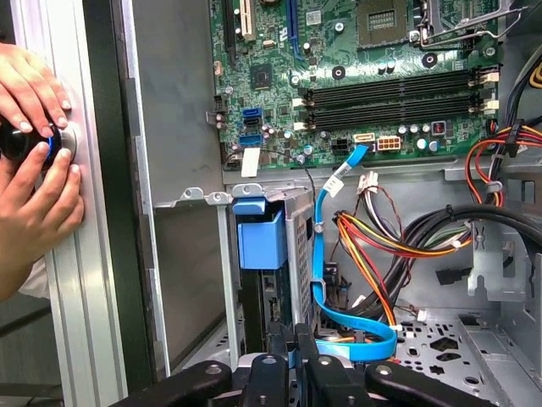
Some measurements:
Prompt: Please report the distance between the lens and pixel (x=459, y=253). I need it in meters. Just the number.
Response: 0.300

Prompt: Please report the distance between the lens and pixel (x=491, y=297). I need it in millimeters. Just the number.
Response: 246

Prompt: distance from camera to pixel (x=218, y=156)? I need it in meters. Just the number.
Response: 0.338

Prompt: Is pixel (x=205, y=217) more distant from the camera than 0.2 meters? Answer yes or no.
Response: Yes.

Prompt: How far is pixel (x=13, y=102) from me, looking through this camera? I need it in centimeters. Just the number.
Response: 36.1

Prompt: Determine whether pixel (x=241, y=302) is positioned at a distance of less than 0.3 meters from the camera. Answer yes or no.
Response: Yes.

